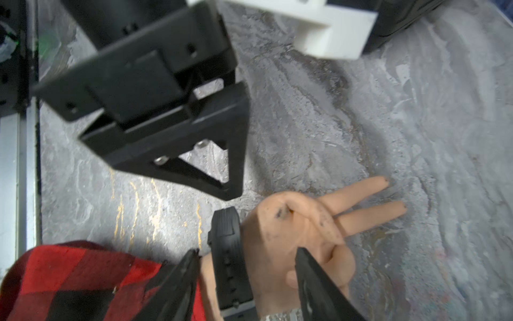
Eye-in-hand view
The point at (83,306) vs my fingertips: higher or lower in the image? lower
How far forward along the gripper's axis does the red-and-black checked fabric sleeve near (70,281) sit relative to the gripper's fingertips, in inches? 0.7 inches
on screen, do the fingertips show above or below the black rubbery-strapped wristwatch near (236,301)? above
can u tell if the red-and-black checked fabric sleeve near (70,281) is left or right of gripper left
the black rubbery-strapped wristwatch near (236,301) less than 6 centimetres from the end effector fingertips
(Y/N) Y
